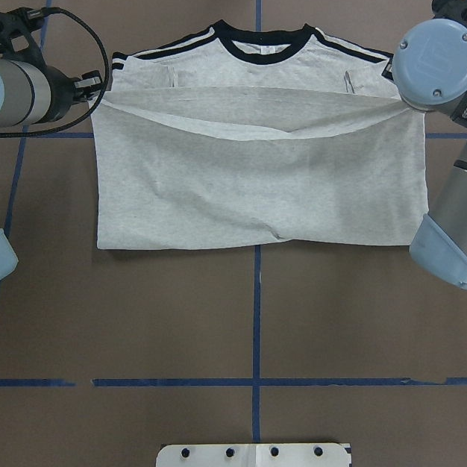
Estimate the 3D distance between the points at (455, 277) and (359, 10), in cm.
66.0
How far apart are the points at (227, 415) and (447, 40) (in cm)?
56.9
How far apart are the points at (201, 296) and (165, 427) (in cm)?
18.8
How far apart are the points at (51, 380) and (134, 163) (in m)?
0.350
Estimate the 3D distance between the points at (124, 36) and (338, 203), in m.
0.508
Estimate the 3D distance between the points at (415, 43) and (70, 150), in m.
0.632
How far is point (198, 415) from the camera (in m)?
0.738
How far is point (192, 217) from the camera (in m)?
0.841
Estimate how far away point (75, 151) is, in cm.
88.9
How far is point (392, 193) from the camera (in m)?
0.845
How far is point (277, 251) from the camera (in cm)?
82.7
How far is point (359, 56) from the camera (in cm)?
94.7
